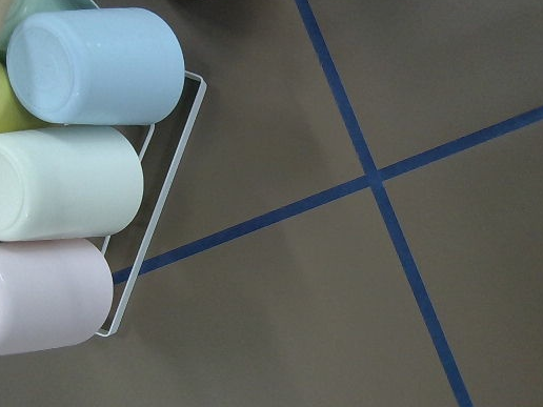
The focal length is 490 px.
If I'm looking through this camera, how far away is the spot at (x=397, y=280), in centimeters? Maybe 38.2 cm.
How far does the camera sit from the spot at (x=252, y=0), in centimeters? It's roughly 41.6 cm from the lens.
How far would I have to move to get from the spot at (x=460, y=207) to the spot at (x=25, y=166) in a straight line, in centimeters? 30.4 cm
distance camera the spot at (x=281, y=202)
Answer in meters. 0.397 m, roughly.
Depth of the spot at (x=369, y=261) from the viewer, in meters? Approximately 0.385 m.
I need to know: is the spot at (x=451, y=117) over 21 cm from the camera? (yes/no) Yes
